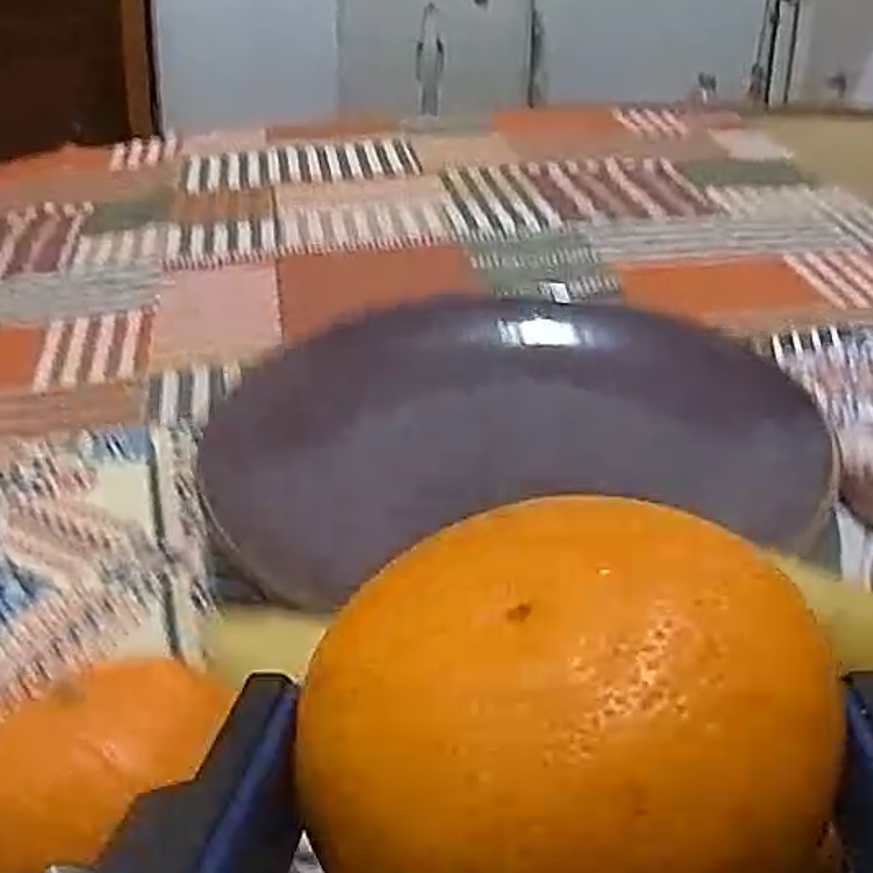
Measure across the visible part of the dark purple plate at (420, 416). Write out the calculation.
True size: about 19.6 cm
Edge pixels: (198, 475), (813, 403)
Size in the image = sqrt((813 - 198)^2 + (475 - 403)^2) = 619 px
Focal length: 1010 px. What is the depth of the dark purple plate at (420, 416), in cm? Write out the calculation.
Depth = focal length * true size / size in the image = 1010 * 19.6 / 619 = 32.0 cm
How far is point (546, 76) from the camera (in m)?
2.192
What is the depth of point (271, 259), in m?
0.925
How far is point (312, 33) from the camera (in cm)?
199.0
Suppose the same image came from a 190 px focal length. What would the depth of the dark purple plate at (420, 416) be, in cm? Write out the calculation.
Depth = focal length * true size / size in the image = 190 * 19.6 / 619 = 6.0 cm
